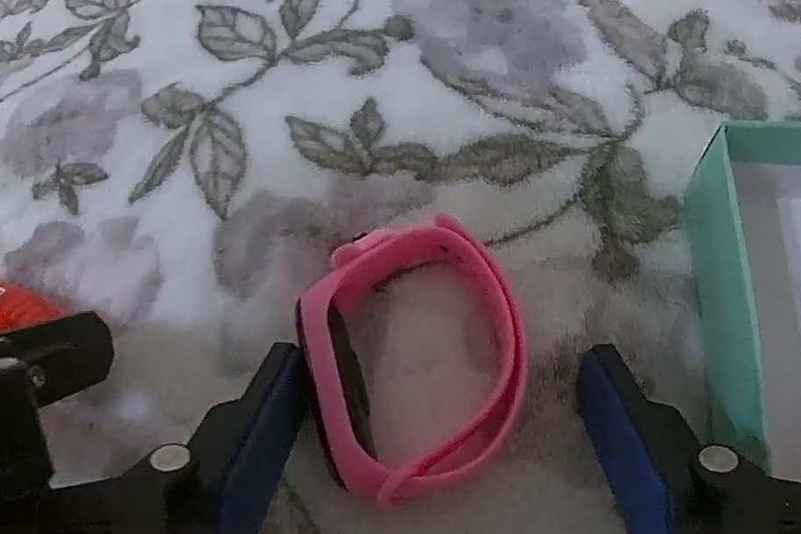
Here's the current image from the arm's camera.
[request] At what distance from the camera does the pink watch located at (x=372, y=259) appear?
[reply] 12.4 centimetres
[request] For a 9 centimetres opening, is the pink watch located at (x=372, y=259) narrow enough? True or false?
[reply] true
